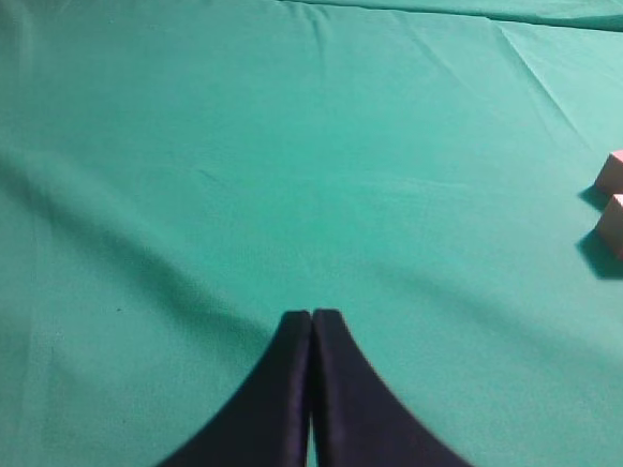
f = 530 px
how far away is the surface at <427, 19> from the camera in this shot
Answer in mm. 533 millimetres.
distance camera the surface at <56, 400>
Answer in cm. That's 20.8 centimetres.
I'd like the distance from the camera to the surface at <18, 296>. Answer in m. Estimated at 0.241 metres.
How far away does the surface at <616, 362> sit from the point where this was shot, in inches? Maybe 10.0 inches.
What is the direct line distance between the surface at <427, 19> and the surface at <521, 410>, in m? Roughly 0.423 metres in a straight line.
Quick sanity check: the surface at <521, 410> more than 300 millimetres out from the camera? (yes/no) No
